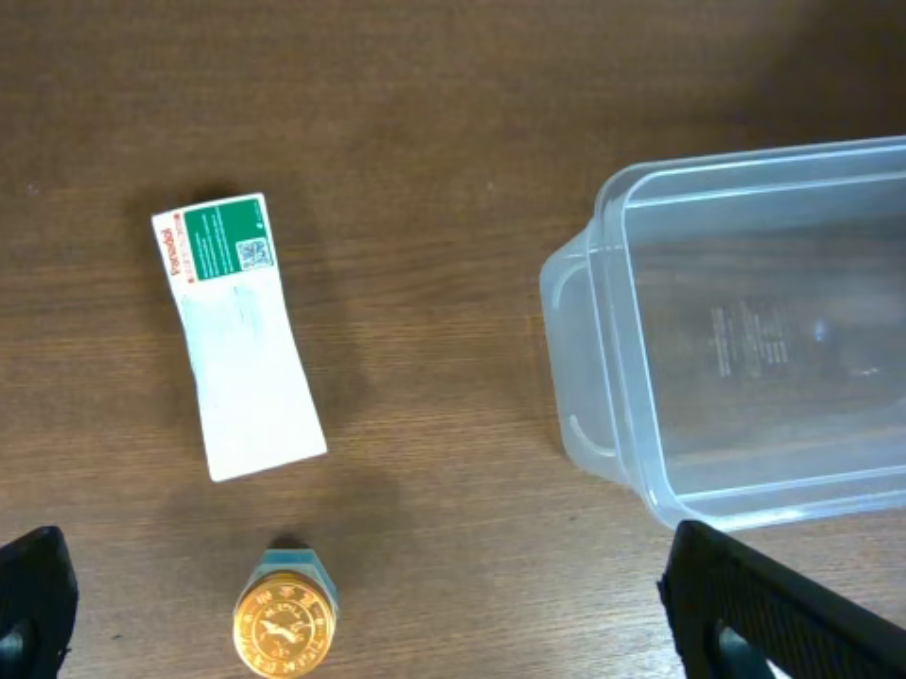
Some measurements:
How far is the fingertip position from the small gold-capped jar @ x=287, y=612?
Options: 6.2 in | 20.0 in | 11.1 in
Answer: 6.2 in
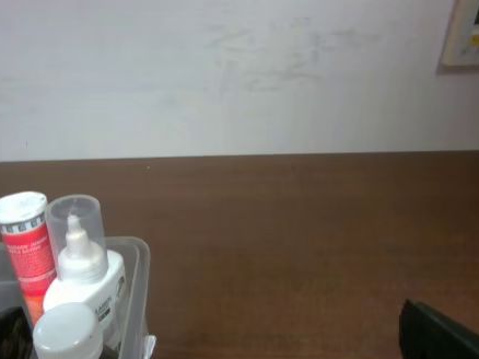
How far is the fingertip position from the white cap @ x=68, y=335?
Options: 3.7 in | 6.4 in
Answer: 3.7 in
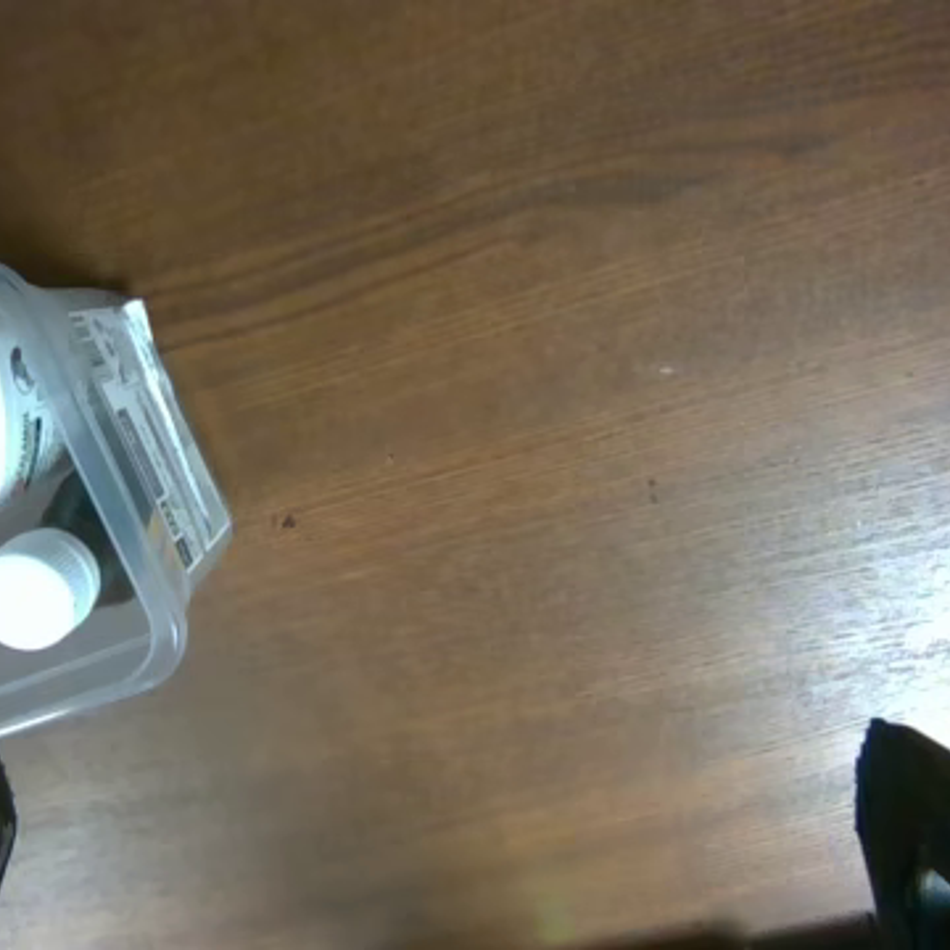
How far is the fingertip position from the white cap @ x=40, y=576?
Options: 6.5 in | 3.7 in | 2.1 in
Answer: 6.5 in
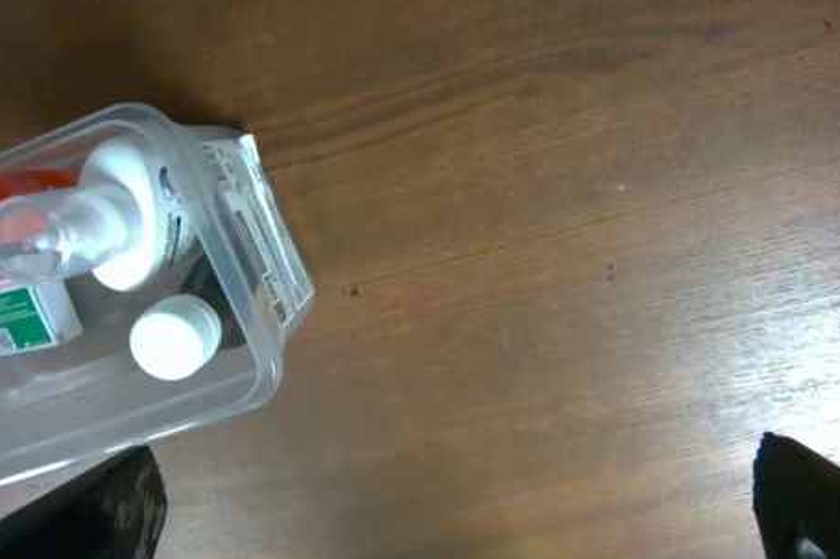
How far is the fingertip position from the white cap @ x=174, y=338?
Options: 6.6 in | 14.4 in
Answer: 6.6 in
